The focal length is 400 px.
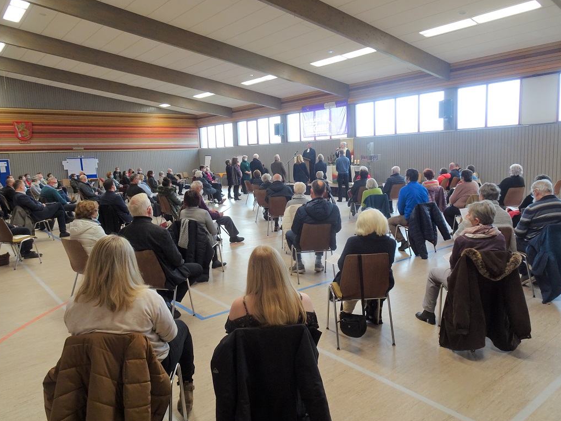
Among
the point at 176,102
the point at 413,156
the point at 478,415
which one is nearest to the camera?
the point at 478,415

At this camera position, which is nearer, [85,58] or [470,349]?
[470,349]

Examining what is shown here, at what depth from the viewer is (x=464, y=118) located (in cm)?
1144

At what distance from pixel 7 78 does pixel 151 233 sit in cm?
1762

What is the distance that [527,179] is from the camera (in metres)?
10.4

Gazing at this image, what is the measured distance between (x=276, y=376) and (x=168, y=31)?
959cm

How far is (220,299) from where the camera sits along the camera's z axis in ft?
13.6

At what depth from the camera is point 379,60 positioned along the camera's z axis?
438 inches

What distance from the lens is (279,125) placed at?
56.1ft

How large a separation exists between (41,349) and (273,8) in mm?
7357

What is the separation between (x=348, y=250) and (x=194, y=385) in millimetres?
1478

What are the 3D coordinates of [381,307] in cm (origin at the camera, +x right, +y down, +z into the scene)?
(86, 82, 337)

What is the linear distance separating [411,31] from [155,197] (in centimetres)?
738

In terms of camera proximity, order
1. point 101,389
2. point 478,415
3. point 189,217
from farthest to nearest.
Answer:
point 189,217, point 478,415, point 101,389

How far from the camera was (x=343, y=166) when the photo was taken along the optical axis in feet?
38.3

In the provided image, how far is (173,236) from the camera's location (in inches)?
166

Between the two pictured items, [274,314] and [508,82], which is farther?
[508,82]

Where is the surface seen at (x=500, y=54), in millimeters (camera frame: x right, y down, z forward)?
(5740, -4073, 10278)

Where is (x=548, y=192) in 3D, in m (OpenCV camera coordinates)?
(2.56, -0.17, 3.75)

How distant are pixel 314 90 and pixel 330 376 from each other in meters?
14.1

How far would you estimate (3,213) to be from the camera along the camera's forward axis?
31.0 ft

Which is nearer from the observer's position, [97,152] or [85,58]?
[85,58]

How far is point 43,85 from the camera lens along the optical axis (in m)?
17.4
